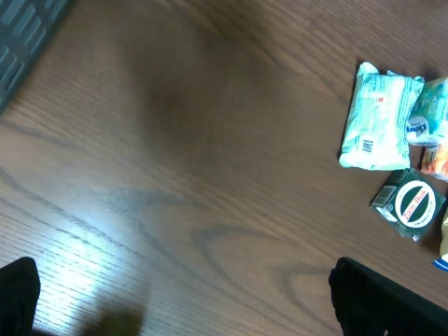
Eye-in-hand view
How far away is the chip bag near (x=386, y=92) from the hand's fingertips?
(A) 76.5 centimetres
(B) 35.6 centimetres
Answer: (B) 35.6 centimetres
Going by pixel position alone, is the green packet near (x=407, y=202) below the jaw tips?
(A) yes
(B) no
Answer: (B) no
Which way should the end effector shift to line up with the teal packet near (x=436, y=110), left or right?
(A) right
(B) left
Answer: (A) right
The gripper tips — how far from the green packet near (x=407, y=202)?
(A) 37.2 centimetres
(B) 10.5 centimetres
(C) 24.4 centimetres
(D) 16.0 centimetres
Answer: (A) 37.2 centimetres
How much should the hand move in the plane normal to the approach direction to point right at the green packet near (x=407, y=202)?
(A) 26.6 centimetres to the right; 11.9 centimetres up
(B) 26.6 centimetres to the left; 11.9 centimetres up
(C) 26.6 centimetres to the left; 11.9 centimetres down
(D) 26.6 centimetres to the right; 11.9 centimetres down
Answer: (D) 26.6 centimetres to the right; 11.9 centimetres down
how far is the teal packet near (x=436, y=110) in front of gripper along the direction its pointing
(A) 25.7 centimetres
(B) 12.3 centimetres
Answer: (A) 25.7 centimetres
